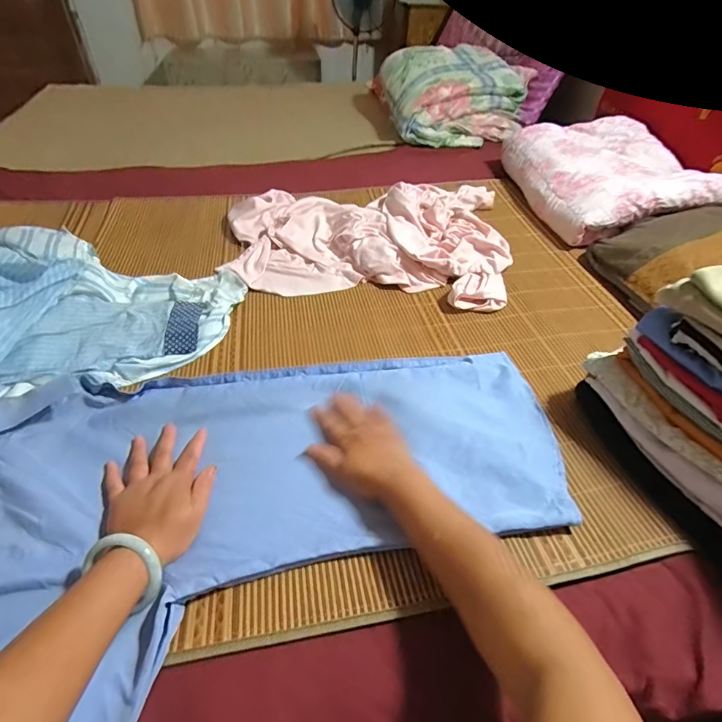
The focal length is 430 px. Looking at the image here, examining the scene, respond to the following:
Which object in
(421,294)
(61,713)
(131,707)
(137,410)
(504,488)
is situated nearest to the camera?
(61,713)

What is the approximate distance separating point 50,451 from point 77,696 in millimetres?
292

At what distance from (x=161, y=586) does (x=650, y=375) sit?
59.5 cm

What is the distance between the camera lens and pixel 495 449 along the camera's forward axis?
0.54m

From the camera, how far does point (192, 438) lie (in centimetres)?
54.2

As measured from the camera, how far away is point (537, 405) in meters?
0.61

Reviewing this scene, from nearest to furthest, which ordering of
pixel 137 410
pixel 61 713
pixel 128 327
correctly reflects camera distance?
1. pixel 61 713
2. pixel 137 410
3. pixel 128 327

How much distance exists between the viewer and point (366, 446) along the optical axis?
49.6 centimetres

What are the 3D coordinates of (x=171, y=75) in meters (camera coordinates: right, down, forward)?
(-0.953, -1.434, 2.141)

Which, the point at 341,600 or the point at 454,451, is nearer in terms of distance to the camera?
the point at 341,600

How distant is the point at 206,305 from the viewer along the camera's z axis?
2.344ft

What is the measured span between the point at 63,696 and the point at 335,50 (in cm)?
276.9

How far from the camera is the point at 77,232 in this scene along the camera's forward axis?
89.6 cm

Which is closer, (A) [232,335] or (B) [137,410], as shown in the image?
(B) [137,410]

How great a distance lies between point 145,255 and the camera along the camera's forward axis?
87.4cm

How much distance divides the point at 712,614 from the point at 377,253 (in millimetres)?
691

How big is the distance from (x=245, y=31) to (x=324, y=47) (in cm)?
41.1

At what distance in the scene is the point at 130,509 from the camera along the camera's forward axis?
443mm

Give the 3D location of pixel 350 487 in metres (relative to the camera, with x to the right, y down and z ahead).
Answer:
(-0.012, 0.144, 0.484)

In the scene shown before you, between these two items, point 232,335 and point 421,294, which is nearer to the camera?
point 232,335

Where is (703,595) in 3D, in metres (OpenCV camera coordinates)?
(0.334, 0.229, 0.416)

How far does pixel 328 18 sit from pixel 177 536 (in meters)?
2.66

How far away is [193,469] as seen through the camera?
1.648 ft
